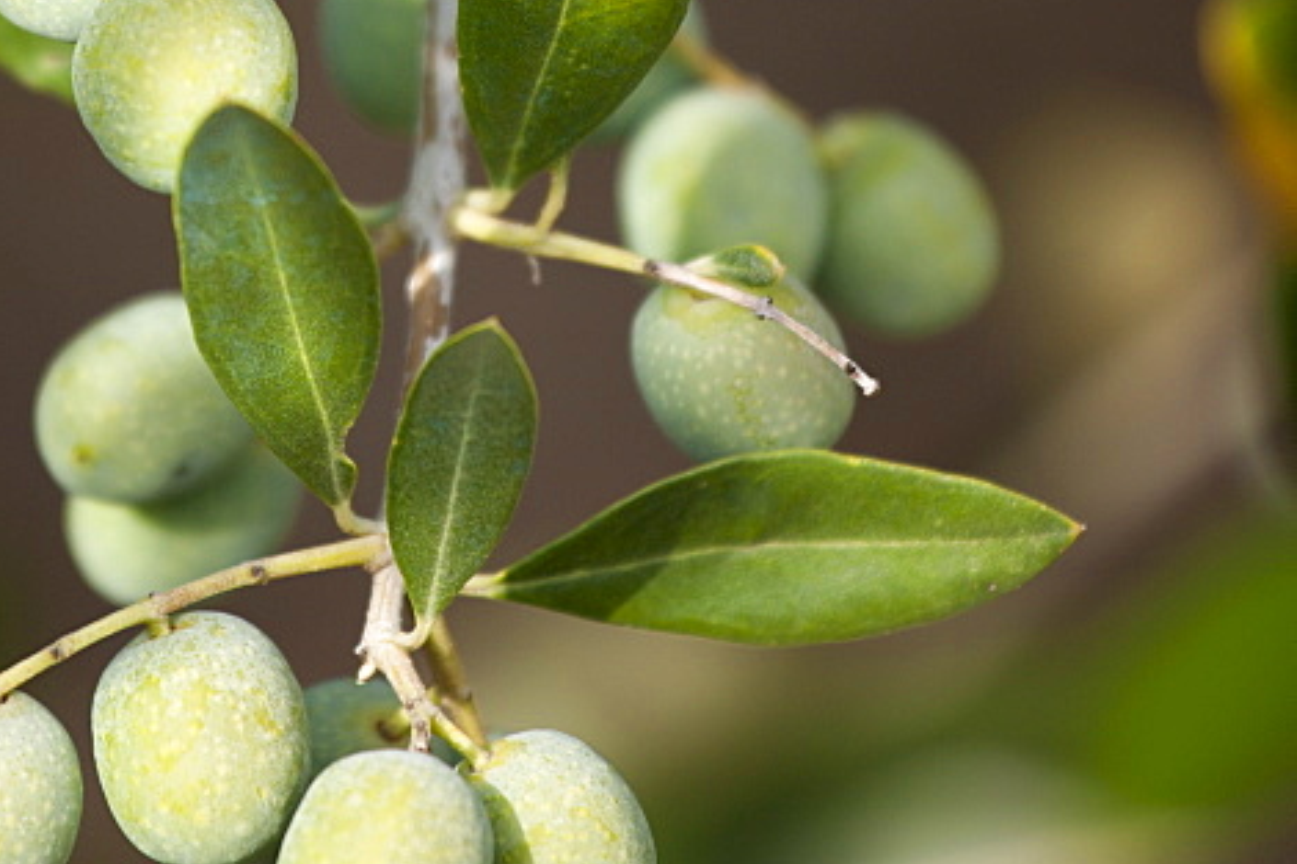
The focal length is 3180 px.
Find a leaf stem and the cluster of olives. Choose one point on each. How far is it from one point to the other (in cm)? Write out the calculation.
Leaf stem: at (652, 271), depth ≈ 23.7 cm
Cluster of olives: at (313, 826), depth ≈ 21.7 cm
Offset across the image ≈ 4.4 cm
Depth offset = 23.7 - 21.7 = 2.0 cm
Distance = √(offset across the image² + depth offset²) = √(4.4² + 2.0²) = 4.8 cm
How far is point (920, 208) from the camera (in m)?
0.278
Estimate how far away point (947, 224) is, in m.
0.278
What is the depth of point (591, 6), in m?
0.236
